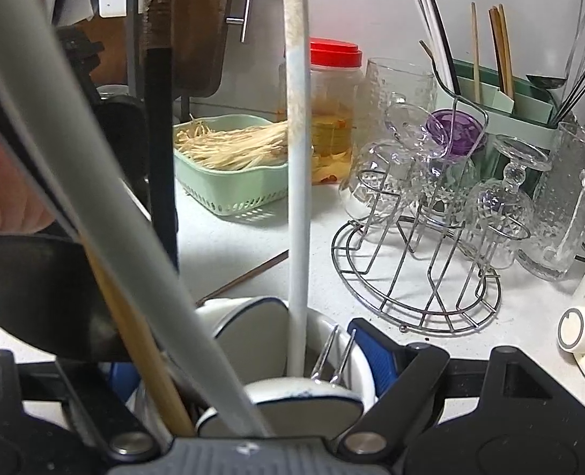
I'm trying to figure out if the white utensil holder seen at (356, 358) or point (471, 273) is closer to the camera. Which? Answer in a sentence.
The closer one is the white utensil holder seen at (356, 358).
How far does the white utensil holder seen at (356, 358) sit from point (471, 273) in centimeters? Tell me briefly.
Roughly 26.8 cm.
Point (199, 116) — depth in centimeters? Tell me briefly.
Somewhere near 56.0 cm.
Estimate the camera's range to point (129, 421). Answer in centimeters. Answer in a sentence.
I'd say 6.0 cm.
